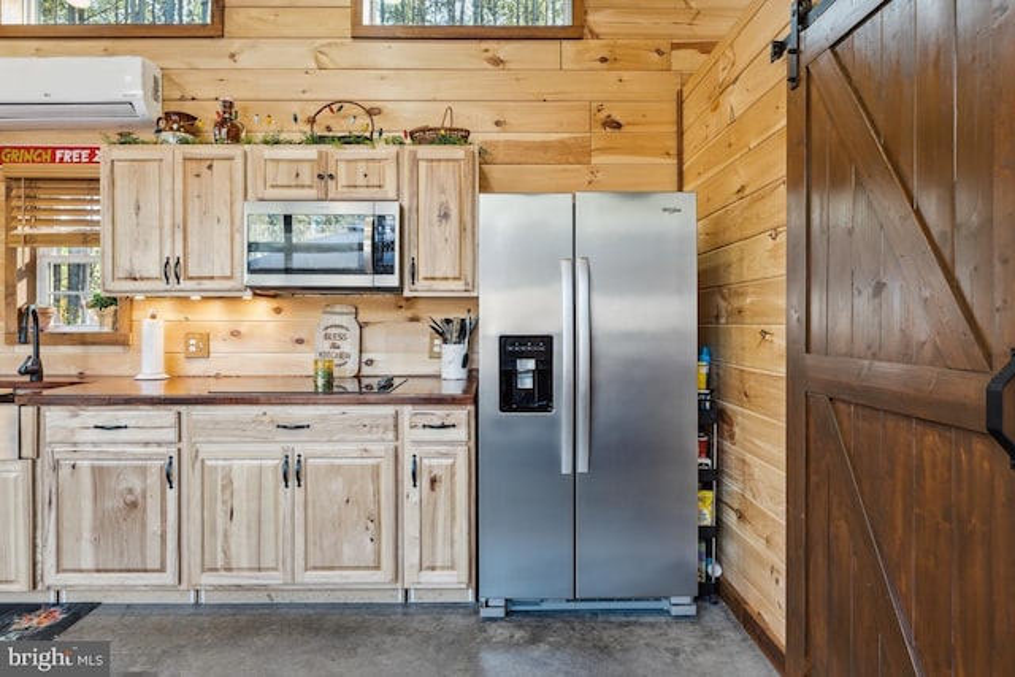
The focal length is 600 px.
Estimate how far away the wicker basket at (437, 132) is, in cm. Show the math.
Edge pixels: (408, 132), (470, 132)
True size ≈ 29.9 cm
Apparent size = 470 - 408 = 62 px
Depth = focal length × true size / apparent size = 600 × 29.9 / 62 = 289.4 cm
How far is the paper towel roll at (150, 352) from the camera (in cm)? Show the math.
Edge pixels: (152, 315), (152, 380)
True size ≈ 32.0 cm
Apparent size = 380 - 315 = 65 px
Depth = focal length × true size / apparent size = 600 × 32.0 / 65 = 295.4 cm
